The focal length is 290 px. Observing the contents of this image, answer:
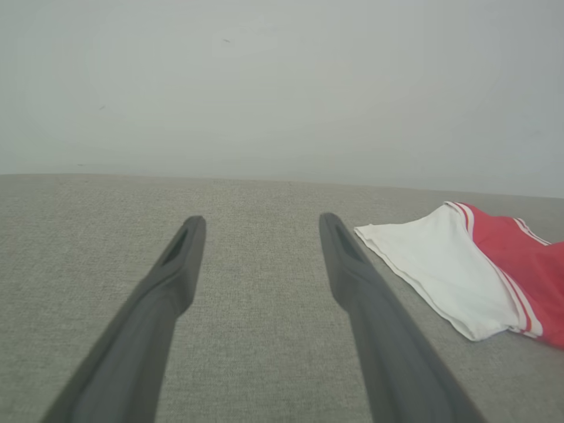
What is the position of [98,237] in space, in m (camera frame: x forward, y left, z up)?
(0.257, 0.167, -0.024)

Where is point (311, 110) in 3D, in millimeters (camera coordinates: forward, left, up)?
(505, -52, 178)

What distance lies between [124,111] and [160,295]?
1.644 ft

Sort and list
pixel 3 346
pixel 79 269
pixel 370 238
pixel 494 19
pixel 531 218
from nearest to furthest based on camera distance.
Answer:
pixel 3 346 < pixel 79 269 < pixel 370 238 < pixel 531 218 < pixel 494 19

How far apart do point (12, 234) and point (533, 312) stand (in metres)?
0.447

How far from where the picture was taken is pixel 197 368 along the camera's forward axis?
175 millimetres

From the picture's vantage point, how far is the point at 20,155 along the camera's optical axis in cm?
49.3

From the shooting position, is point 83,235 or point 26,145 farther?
point 26,145

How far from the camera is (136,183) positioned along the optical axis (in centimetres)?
36.0

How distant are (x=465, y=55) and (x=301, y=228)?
453 mm

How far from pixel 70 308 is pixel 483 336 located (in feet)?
0.985

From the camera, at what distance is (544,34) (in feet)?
1.578

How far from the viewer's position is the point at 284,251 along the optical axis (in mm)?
267

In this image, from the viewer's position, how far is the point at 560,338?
0.212m

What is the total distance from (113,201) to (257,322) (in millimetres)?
219

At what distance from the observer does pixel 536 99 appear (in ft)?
1.797

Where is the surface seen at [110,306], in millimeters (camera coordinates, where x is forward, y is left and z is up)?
(200, 121, -67)

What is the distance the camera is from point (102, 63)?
42.9cm

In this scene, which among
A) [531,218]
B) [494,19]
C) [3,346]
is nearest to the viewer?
[3,346]

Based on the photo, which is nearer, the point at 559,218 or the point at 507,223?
the point at 507,223

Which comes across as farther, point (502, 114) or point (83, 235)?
point (502, 114)

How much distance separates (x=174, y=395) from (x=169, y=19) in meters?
0.473

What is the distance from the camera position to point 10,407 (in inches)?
5.68
